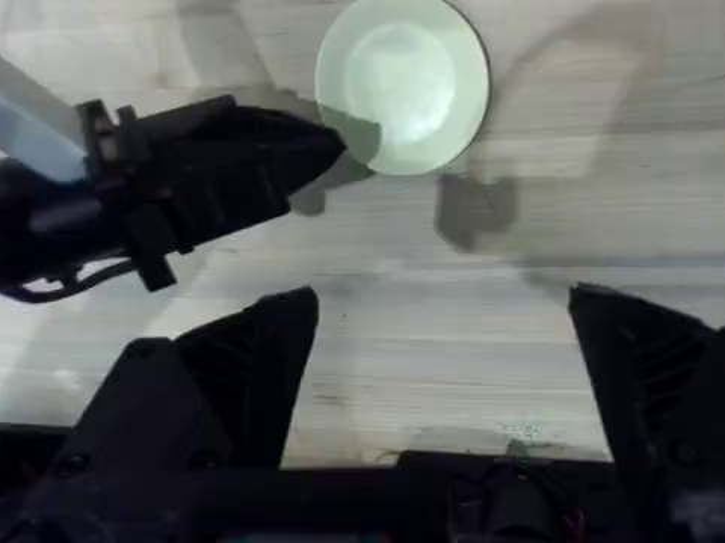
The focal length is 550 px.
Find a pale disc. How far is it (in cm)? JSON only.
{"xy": [402, 85], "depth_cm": 35.8}
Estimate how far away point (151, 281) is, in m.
0.264
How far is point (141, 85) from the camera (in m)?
0.397
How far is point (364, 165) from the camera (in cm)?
38.4
